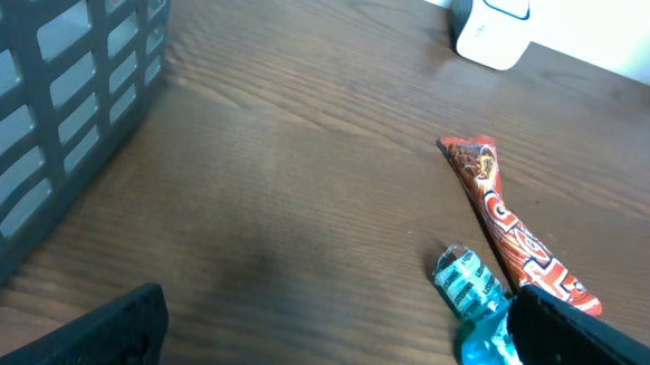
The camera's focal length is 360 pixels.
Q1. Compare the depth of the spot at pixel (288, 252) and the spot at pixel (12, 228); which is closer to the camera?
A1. spot at pixel (12, 228)

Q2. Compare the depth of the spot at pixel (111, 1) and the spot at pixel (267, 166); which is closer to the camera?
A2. spot at pixel (111, 1)

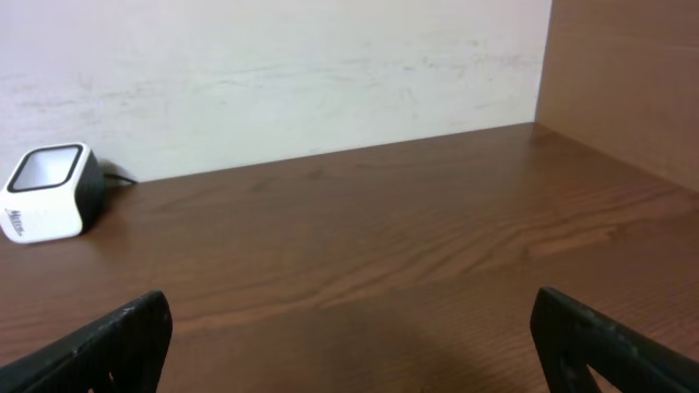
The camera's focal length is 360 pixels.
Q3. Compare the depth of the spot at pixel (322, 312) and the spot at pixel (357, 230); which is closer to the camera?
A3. spot at pixel (322, 312)

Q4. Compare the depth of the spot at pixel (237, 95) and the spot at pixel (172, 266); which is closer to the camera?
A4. spot at pixel (172, 266)

